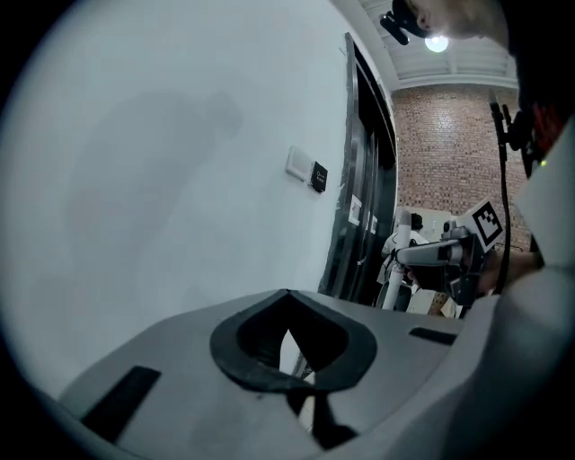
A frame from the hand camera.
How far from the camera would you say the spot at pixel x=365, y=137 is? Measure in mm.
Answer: 1187 mm
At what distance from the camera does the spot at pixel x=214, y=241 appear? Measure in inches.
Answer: 10.1 in
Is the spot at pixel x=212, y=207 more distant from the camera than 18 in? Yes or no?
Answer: No
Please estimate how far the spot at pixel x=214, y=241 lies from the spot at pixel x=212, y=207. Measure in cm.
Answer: 7.0 cm
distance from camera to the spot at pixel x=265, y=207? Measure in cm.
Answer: 33.0 cm
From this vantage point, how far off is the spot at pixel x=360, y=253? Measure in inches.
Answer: 49.1 in
